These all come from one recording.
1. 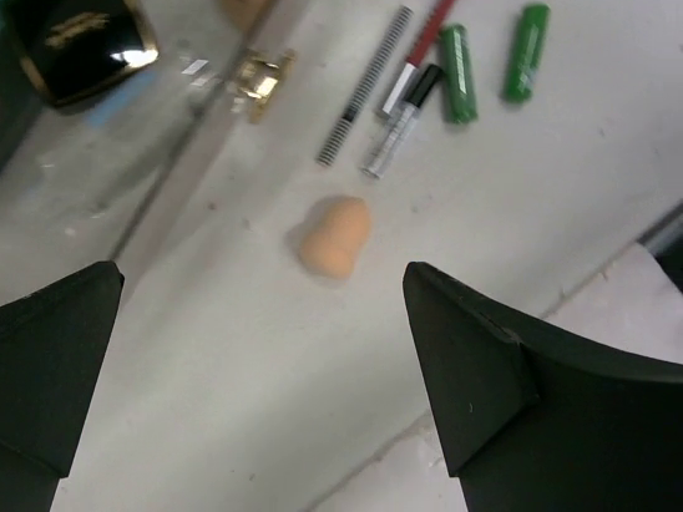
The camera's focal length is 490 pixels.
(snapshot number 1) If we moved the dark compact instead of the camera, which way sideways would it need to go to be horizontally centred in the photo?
right
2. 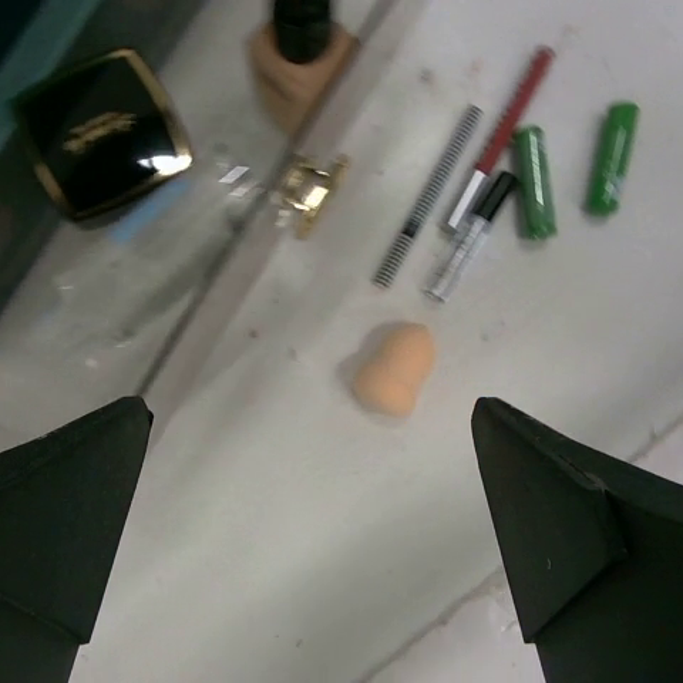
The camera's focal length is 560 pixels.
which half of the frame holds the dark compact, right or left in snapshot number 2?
left
